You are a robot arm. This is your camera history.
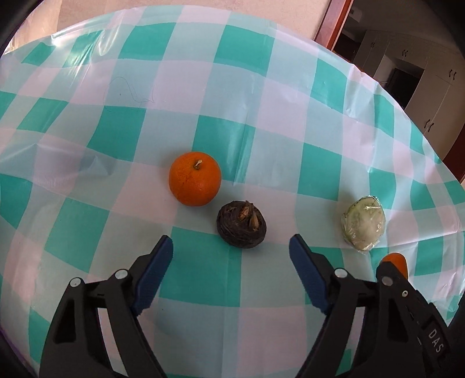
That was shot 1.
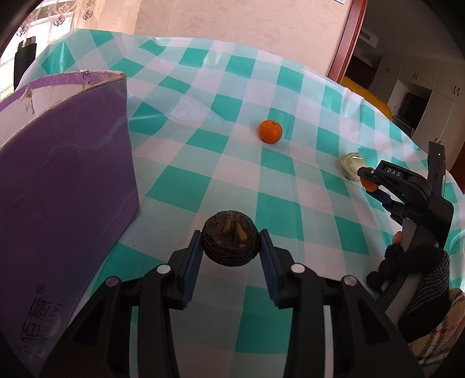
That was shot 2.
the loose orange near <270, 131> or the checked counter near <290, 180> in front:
checked counter
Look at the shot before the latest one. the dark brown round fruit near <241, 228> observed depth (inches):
5.0
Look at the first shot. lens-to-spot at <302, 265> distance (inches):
3.6
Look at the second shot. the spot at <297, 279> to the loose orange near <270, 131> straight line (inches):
10.7
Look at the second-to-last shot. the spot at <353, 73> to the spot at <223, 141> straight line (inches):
8.3
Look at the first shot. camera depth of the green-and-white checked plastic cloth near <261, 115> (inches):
6.5
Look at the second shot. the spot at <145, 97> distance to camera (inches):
9.6
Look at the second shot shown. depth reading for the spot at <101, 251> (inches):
4.1
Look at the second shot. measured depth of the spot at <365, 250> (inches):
7.2
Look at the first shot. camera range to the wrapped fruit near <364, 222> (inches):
5.7
